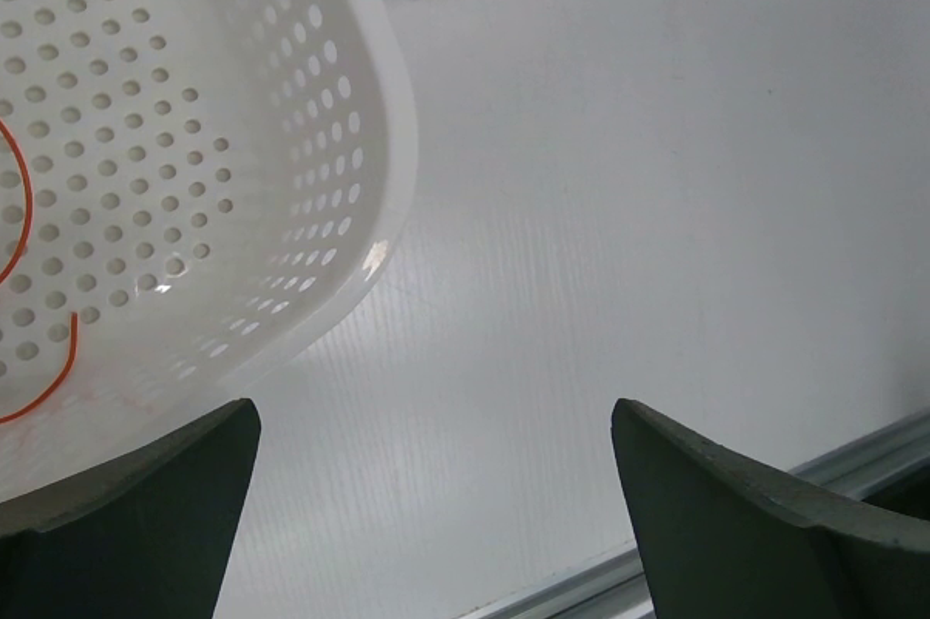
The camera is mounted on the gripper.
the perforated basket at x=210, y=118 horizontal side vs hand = Left
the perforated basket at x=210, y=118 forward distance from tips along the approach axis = 142 millimeters
